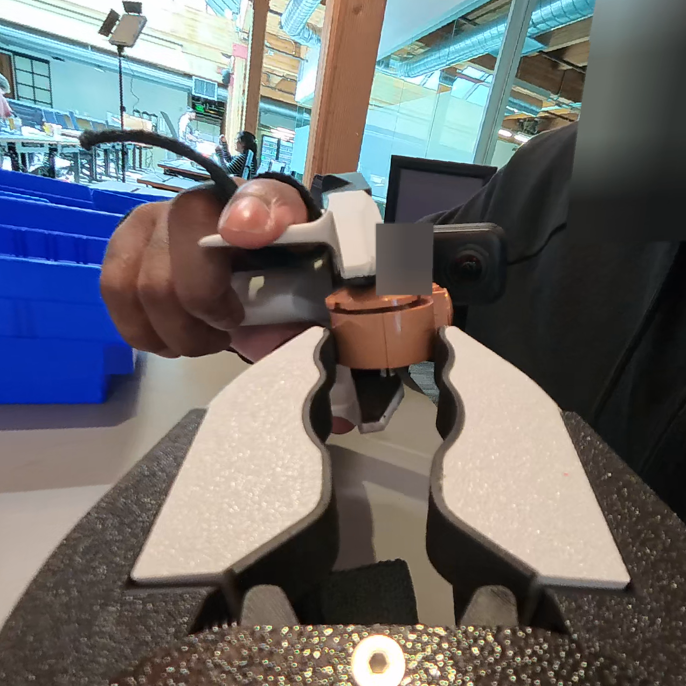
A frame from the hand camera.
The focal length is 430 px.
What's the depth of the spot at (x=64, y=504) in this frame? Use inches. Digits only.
9.2

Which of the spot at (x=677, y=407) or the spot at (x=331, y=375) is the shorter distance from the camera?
spot at (x=331, y=375)

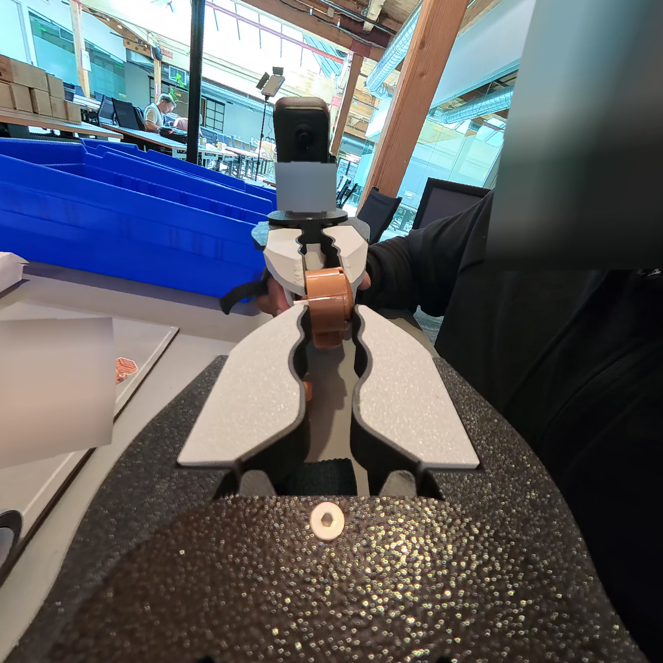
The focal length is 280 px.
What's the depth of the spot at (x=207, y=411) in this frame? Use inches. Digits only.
2.9

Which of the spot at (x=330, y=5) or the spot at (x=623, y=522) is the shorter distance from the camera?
spot at (x=623, y=522)

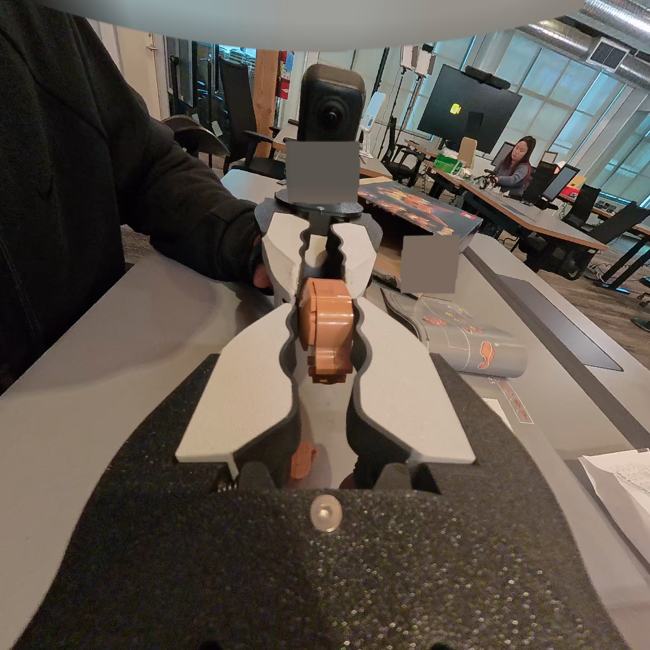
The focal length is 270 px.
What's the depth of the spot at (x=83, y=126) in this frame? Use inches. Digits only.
8.9

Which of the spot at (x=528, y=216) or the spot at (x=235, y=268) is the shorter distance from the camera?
spot at (x=235, y=268)

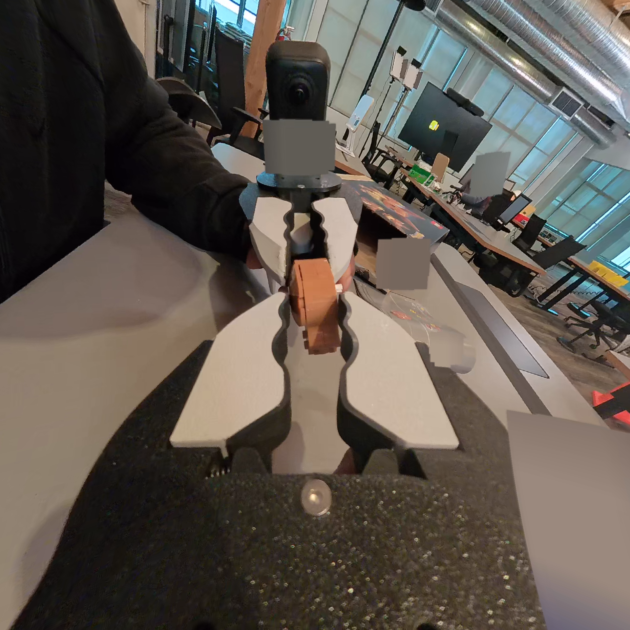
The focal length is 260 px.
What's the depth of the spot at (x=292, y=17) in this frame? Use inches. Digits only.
187.3

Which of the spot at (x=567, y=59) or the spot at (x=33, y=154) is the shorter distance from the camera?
spot at (x=33, y=154)

